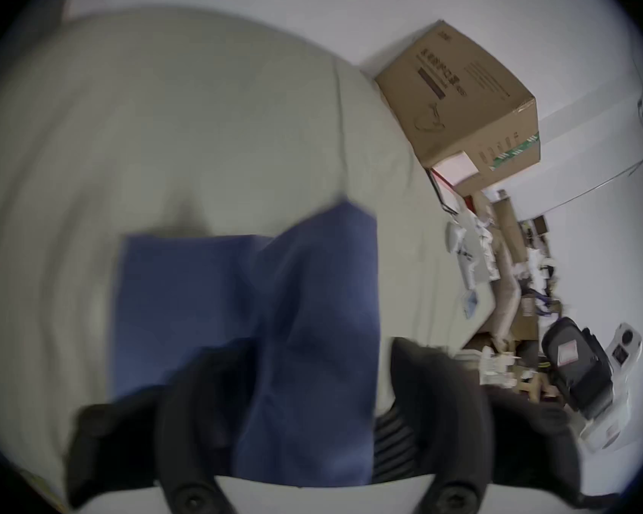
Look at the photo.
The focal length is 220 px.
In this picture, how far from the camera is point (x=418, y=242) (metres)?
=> Depth: 0.450 metres.
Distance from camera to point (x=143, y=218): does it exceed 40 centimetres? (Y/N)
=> N
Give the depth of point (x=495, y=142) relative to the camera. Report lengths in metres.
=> It's about 0.524 metres away.
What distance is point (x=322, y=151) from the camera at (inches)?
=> Depth: 13.6 inches.
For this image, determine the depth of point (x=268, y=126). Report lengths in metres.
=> 0.289 metres or so.
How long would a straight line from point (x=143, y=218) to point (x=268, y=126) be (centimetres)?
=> Around 23.0 centimetres.
